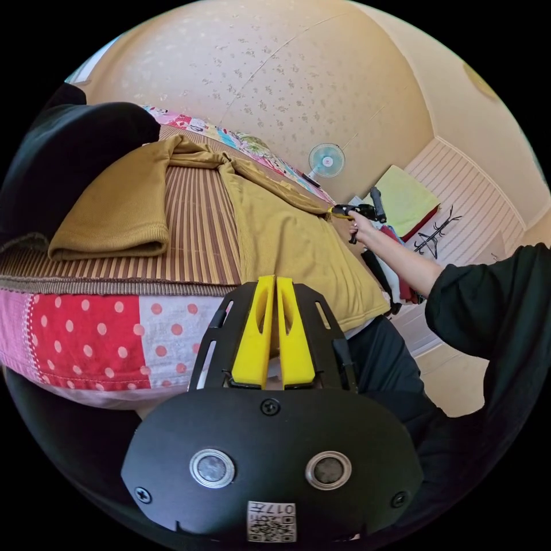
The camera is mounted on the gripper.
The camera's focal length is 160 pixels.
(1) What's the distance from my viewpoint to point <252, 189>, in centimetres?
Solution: 34.8 centimetres
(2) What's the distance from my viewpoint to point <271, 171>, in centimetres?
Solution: 74.4 centimetres
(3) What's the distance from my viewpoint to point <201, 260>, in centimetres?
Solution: 15.2 centimetres
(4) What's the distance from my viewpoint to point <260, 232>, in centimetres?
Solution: 25.1 centimetres
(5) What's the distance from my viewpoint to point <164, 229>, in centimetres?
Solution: 11.7 centimetres
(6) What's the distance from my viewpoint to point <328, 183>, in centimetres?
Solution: 170.1 centimetres
